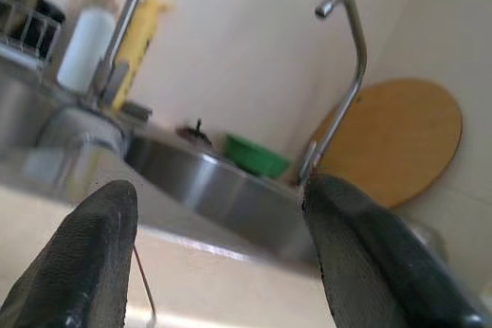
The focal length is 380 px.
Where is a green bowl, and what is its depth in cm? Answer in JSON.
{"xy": [257, 159], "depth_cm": 68.8}
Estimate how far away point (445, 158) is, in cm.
60.0
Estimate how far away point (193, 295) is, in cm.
15.7
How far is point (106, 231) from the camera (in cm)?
7.1
